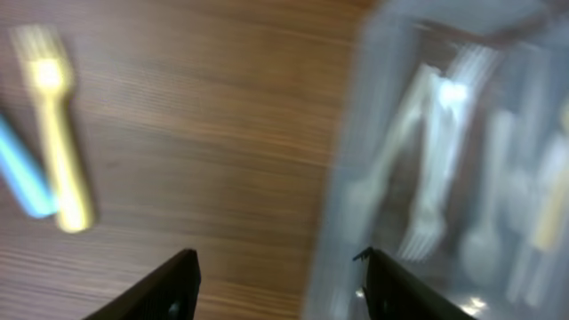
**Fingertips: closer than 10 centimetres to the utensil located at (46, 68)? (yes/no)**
no

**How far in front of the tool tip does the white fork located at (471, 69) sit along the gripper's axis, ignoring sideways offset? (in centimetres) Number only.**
20.1

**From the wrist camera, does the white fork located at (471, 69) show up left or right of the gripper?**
right

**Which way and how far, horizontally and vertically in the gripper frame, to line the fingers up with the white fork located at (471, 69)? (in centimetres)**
right 17.0, then up 3.2

